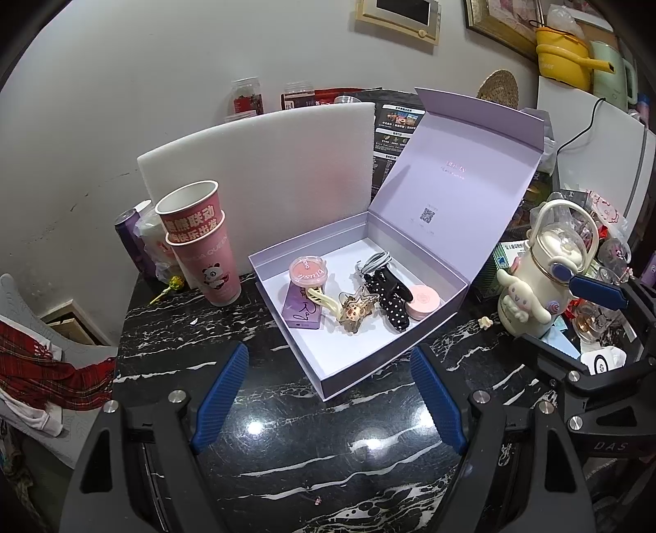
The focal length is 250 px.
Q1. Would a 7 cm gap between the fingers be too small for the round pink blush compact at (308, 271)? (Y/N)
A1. N

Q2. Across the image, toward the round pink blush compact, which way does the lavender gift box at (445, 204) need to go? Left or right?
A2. Left

